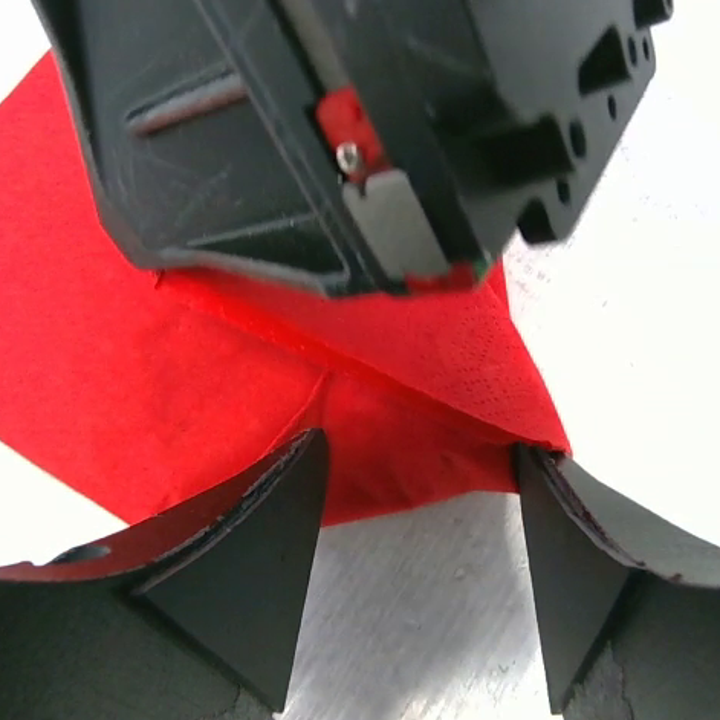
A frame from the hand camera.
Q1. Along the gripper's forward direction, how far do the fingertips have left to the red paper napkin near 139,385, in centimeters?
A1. 1.1 centimeters

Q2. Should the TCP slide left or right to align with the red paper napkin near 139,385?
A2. left

